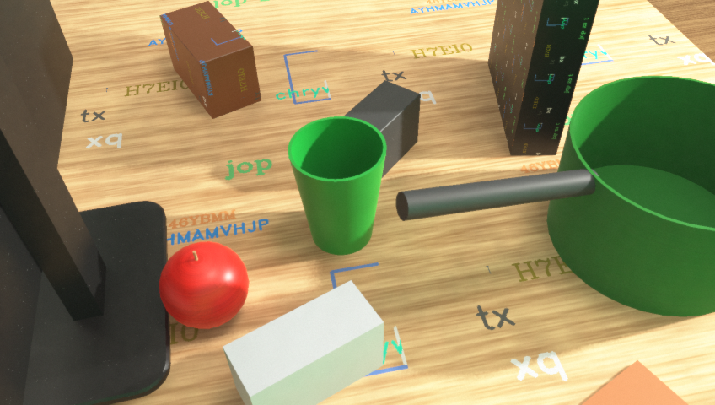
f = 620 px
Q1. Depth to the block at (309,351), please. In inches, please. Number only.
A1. 17.9

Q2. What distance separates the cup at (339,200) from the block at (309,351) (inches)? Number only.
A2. 5.3

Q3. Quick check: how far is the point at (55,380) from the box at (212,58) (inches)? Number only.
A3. 14.6

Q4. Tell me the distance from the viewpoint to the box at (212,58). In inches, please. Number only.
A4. 27.5

